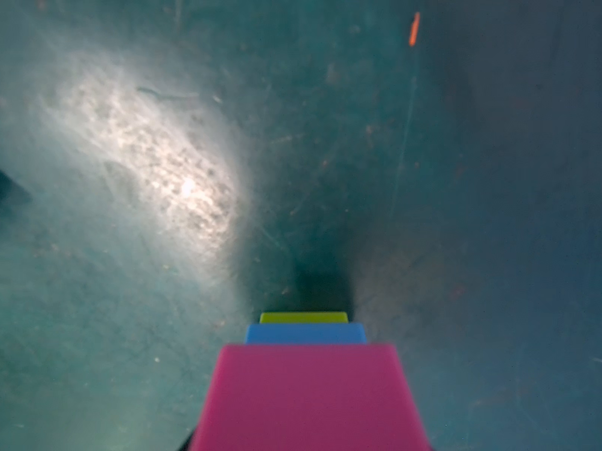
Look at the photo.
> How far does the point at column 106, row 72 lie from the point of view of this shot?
2.5 in
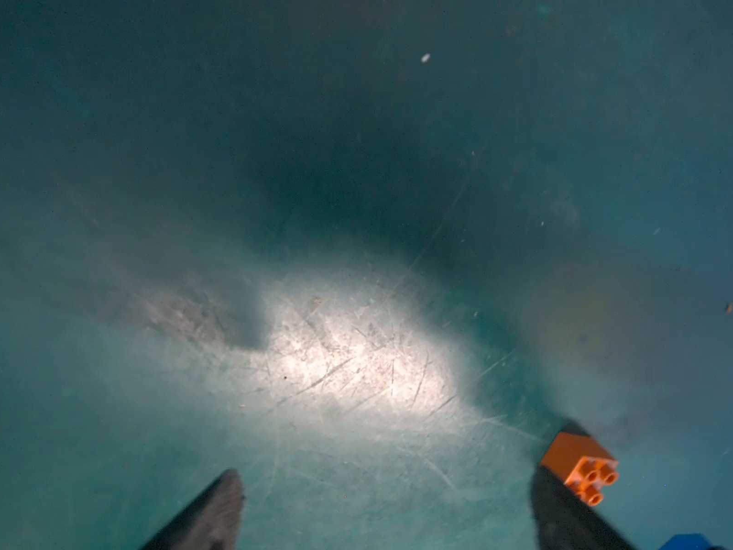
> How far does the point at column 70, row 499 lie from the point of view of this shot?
5.3 in
